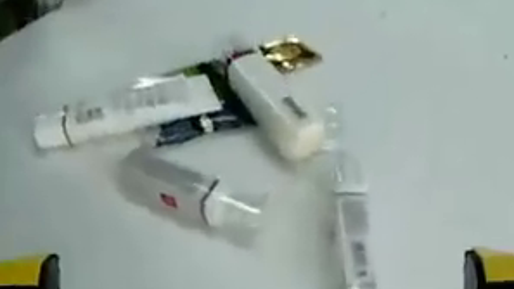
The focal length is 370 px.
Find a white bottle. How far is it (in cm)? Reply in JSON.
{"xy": [288, 120], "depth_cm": 30.5}
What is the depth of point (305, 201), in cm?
28.6
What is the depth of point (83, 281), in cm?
22.6
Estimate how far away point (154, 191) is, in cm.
27.3
